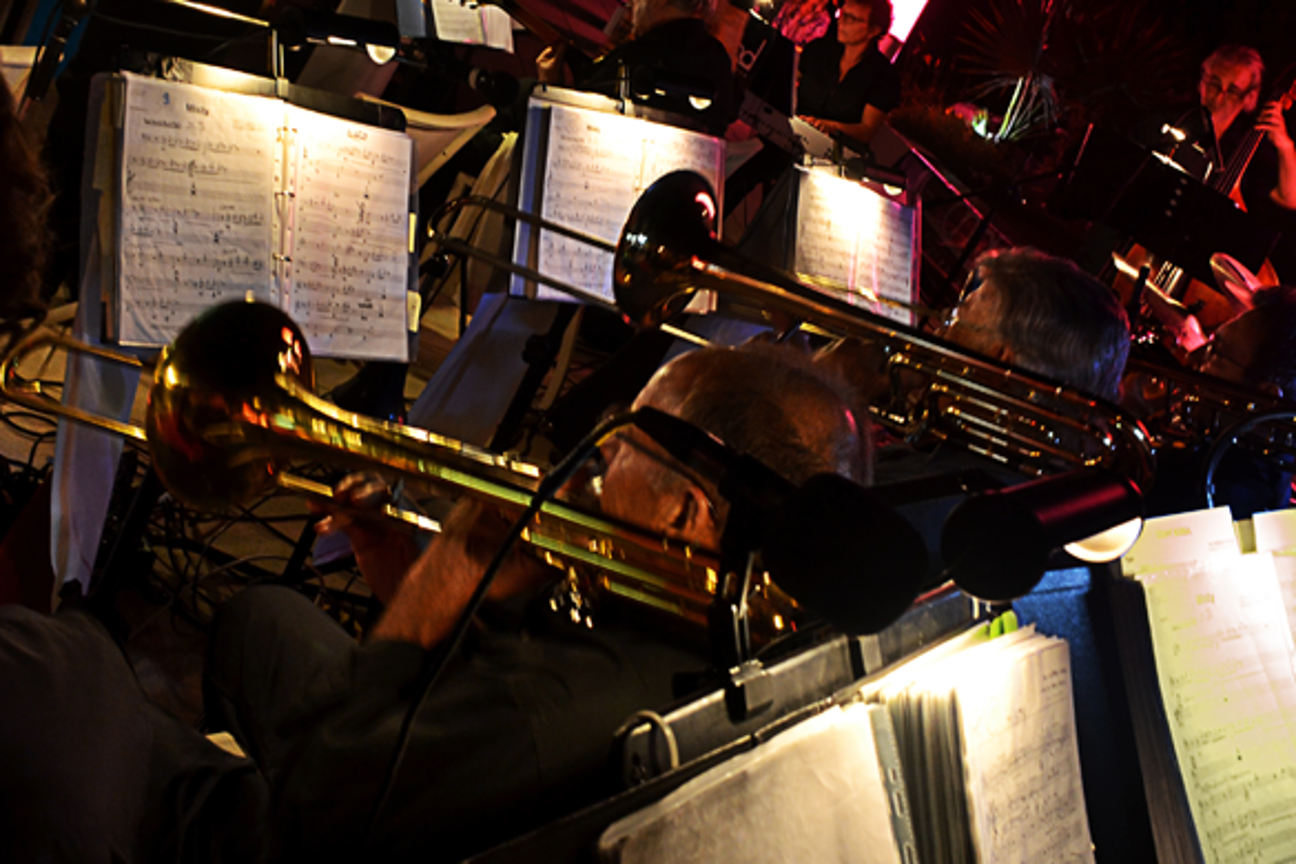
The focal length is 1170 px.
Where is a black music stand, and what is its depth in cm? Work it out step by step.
Location: (1157, 204)
Edge pixels: (1071, 165), (1268, 255)
Size in the image = √((1268 − 1071)² + (255 − 165)²) = 217 px
Actual size ≈ 47.1 cm
Depth = focal length × actual size / size in the image = 1170 × 47.1 / 217 = 253.9 cm
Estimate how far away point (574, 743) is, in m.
0.98
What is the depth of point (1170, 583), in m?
1.34
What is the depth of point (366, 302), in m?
2.08
